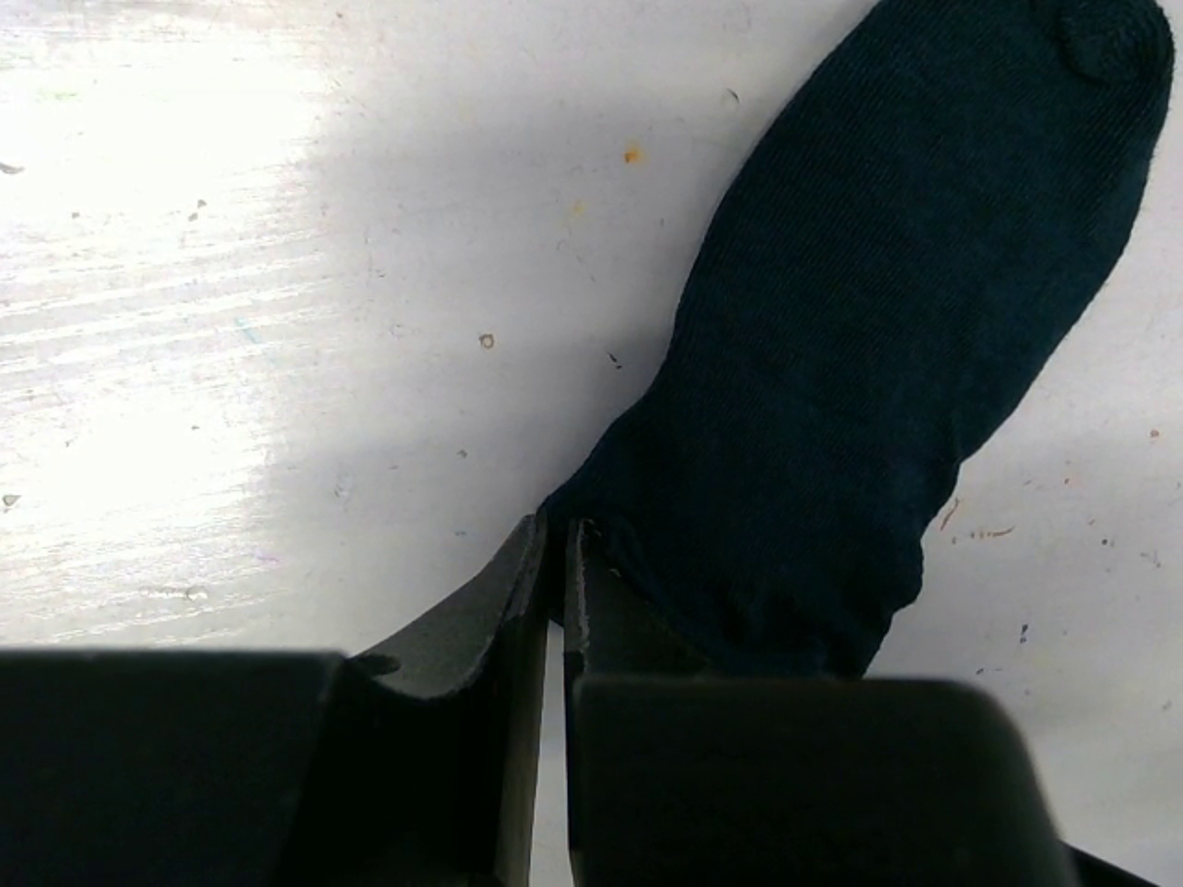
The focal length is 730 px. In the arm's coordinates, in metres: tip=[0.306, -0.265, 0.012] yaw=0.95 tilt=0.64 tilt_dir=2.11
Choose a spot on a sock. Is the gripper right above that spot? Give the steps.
Sock: at (926, 220)
Spot straight below the gripper: (555, 525)
Offset right in the picture ≈ 0.071 m
Offset up in the picture ≈ 0.063 m
Picture right, in the arm's axes = (cos(yaw), sin(yaw)) = (cos(0.95), sin(0.95)) = (0.582, 0.813)
Picture up, in the arm's axes = (-sin(yaw), cos(yaw)) = (-0.813, 0.582)
Move = offset right * picture right + offset up * picture up = 0.071 * (0.582, 0.813) + 0.063 * (-0.813, 0.582) = (-0.010, 0.094) m
New position = tip + move = (0.306, -0.265) + (-0.010, 0.094) = (0.296, -0.171) m
Distance to move = sqrt((-0.010)^2 + 0.094^2) = 0.095 m
Lined up (within 0.02 m)? 0.095 >= 0.02, so no
